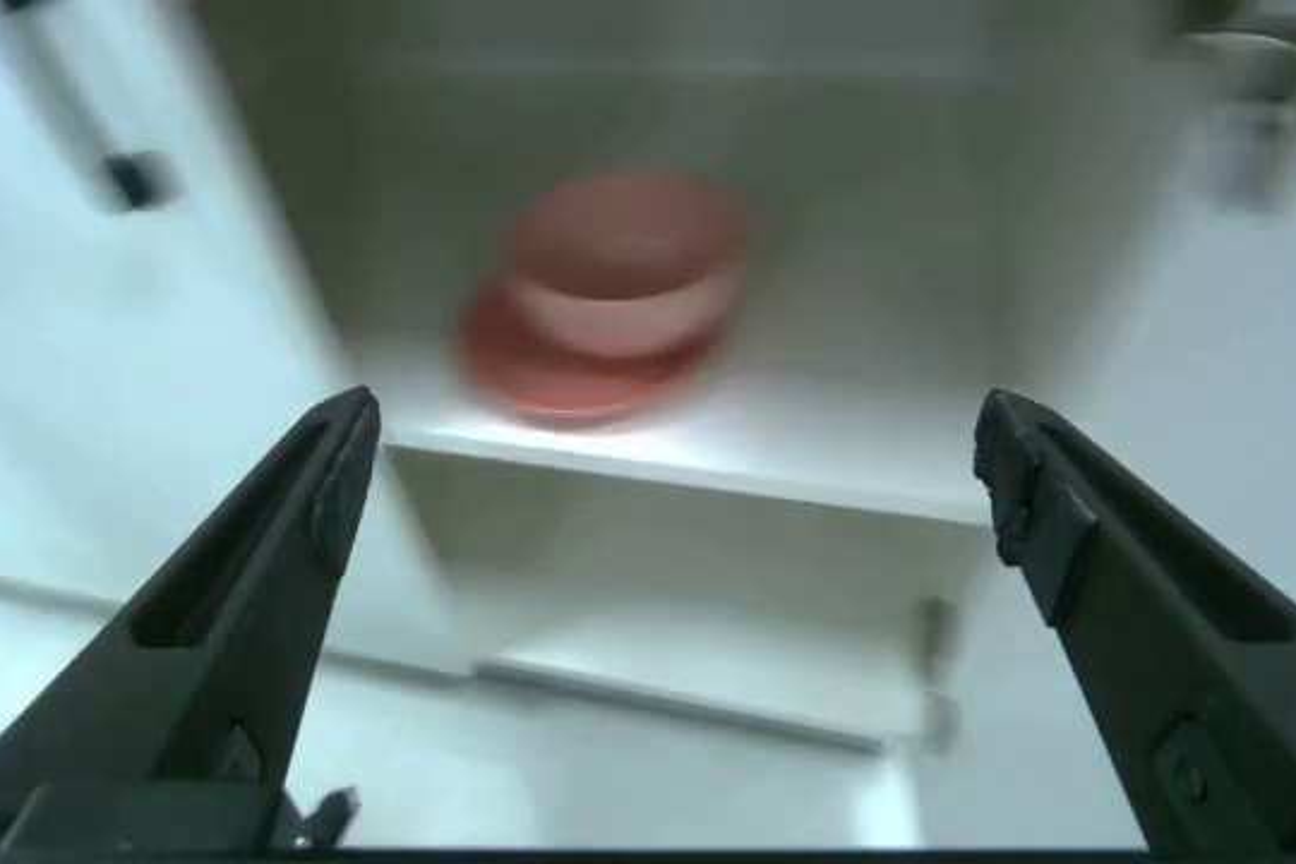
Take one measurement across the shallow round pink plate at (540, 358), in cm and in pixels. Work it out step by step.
Physical size ≈ 13.5 cm
Edges: (462, 341), (678, 389)
Size in pixels = √((678 - 462)² + (389 - 341)²) = 221 px
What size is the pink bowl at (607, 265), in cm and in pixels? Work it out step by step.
Physical size ≈ 12.8 cm
Edges: (512, 265), (740, 265)
Size in pixels = 740 - 512 = 228 px
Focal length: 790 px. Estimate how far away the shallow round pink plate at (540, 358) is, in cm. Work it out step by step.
Distance = focal length · physical size / size in pixels = 790 · 13.5 / 221 = 48.3 cm
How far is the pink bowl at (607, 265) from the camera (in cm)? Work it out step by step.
Distance = focal length · physical size / size in pixels = 790 · 12.8 / 228 = 44.4 cm
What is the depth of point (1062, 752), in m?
0.347
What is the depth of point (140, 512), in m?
0.554
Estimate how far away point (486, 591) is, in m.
0.697
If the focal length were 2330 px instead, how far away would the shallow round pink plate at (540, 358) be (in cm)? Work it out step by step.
Distance = focal length · physical size / size in pixels = 2330 · 13.5 / 221 = 142.3 cm
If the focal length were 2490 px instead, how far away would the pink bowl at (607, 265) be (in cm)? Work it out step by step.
Distance = focal length · physical size / size in pixels = 2490 · 12.8 / 228 = 139.8 cm
